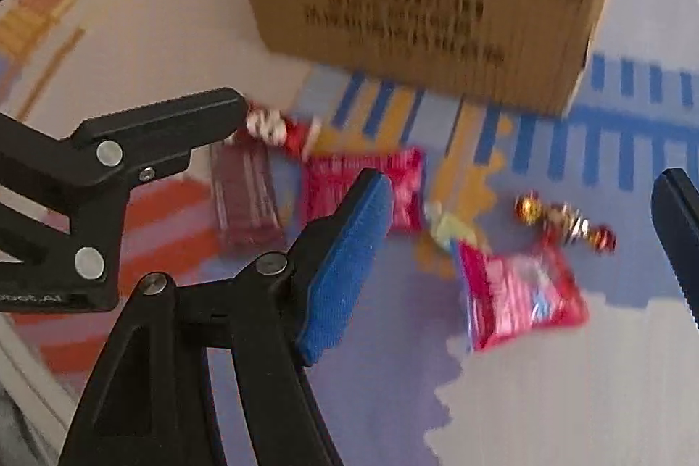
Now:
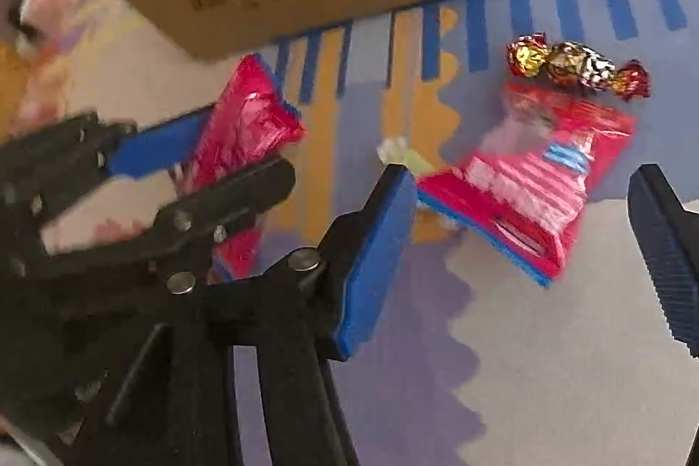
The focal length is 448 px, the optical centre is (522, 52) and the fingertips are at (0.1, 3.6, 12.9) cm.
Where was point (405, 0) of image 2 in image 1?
[477, 95]
